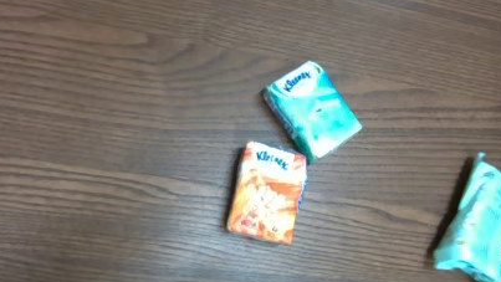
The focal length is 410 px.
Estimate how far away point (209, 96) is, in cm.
34.8
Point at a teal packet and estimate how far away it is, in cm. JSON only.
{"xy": [478, 250], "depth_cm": 34.5}
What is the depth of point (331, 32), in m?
0.383
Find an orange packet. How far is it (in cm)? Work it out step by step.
Pixel: (271, 178)
Edges: (257, 237), (278, 149)
Apparent size = √((278 - 257)² + (237 - 149)²) = 90 px
Physical size ≈ 7.2 cm
Distance = focal length × physical size / apparent size = 410 × 7.2 / 90 = 32.8 cm
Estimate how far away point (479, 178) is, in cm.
37.2
